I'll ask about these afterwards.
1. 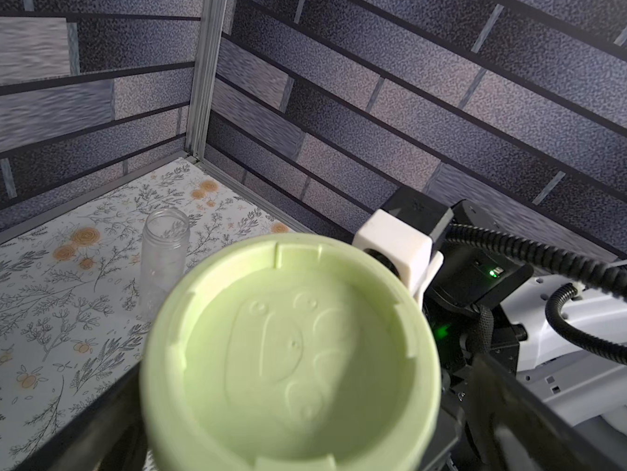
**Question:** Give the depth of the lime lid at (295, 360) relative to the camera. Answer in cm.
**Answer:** 8.2 cm

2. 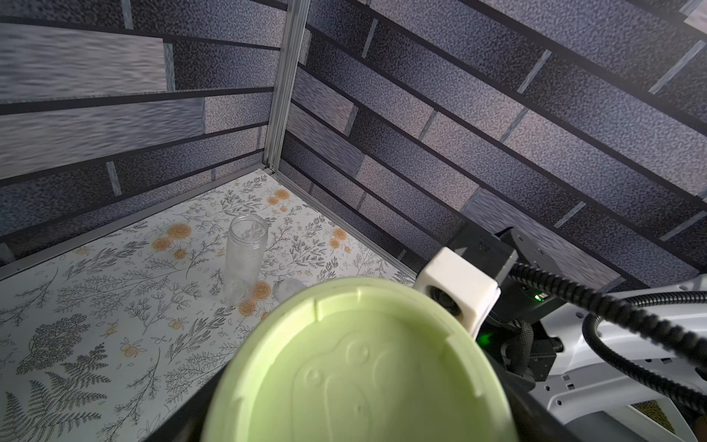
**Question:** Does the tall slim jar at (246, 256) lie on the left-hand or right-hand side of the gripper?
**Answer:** Left

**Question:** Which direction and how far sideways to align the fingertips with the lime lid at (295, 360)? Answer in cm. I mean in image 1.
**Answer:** Left by 0.4 cm

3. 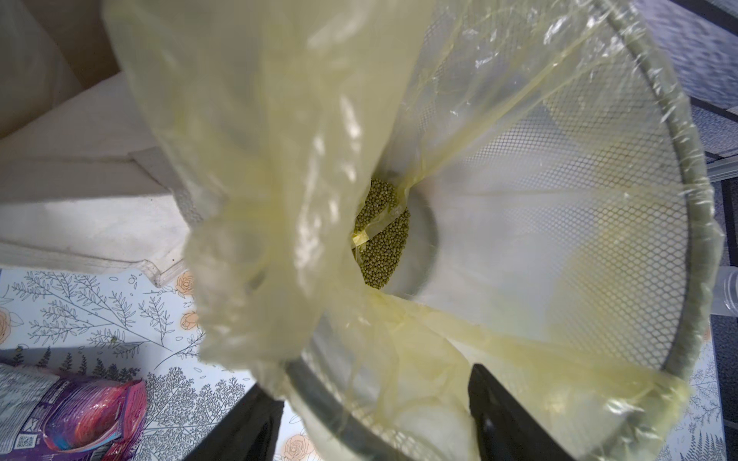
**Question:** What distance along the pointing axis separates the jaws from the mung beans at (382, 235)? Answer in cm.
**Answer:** 24.3 cm

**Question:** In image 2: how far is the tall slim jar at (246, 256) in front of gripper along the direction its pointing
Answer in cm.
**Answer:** 24.5 cm

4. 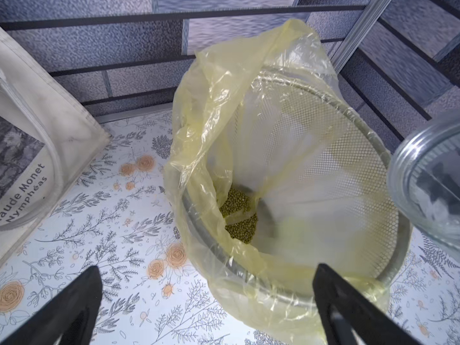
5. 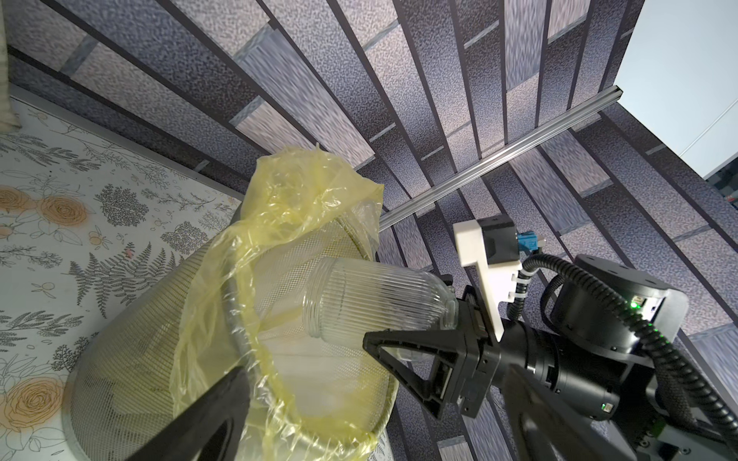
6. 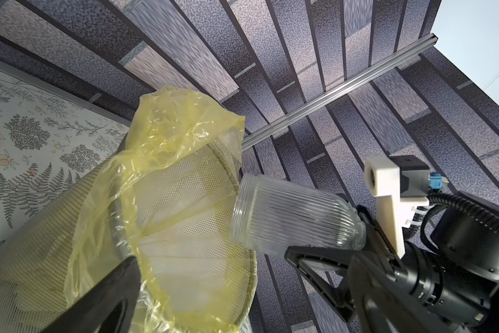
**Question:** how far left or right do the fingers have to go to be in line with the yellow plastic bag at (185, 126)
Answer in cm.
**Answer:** Left by 4.9 cm

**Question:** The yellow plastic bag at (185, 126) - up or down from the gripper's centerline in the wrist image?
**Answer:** Up

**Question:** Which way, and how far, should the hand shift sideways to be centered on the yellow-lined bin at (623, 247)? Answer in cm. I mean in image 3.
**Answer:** Right by 15.8 cm

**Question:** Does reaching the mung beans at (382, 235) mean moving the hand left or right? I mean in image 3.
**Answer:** Right

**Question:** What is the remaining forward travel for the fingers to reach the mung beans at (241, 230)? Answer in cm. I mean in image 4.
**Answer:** 24.6 cm

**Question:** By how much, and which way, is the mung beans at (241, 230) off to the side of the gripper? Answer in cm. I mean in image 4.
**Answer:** Right by 7.0 cm

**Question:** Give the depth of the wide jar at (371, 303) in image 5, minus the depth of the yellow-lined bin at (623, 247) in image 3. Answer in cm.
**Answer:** 7.1 cm

